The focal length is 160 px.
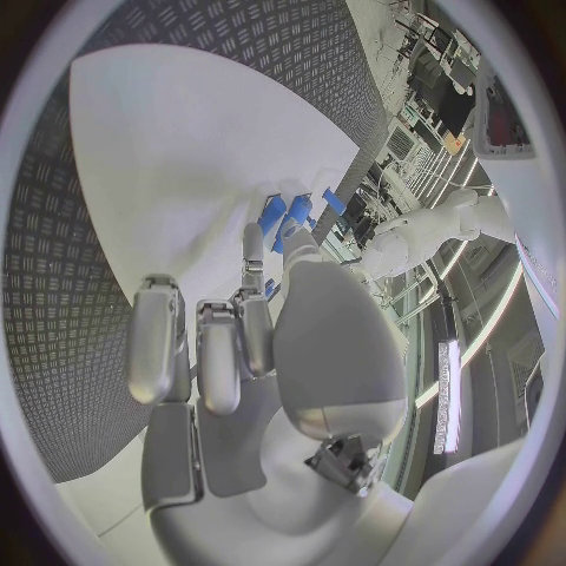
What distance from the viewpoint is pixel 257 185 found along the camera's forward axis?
0.122 m

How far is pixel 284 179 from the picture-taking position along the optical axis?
144 millimetres

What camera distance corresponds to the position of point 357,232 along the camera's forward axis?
5.549ft

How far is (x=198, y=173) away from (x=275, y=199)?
0.223 ft

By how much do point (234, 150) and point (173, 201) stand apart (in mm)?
43

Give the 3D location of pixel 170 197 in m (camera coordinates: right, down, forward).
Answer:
(-0.058, -0.037, 0.070)

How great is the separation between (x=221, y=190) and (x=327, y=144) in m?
0.143

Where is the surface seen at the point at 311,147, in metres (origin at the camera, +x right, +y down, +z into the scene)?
(0.036, -0.113, 0.141)

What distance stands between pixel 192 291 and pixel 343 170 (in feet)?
1.003

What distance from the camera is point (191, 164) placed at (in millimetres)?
68

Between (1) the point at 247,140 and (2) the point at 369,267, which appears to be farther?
(2) the point at 369,267

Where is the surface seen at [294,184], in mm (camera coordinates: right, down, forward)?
(19, -87, 163)

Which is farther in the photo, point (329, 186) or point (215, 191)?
point (329, 186)

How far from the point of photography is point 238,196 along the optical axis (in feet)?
0.370

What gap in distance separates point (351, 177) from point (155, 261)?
18.16 inches

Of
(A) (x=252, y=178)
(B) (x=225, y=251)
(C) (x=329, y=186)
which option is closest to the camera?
(A) (x=252, y=178)

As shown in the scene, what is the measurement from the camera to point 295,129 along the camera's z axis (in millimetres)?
106

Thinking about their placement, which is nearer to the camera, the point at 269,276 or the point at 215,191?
the point at 215,191

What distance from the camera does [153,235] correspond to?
0.074 metres

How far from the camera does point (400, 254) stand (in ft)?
1.001

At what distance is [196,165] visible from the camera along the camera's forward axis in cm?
7.0

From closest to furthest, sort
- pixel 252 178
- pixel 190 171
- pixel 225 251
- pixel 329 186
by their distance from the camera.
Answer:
pixel 190 171
pixel 252 178
pixel 225 251
pixel 329 186

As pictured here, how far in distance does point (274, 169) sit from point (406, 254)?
0.358 metres
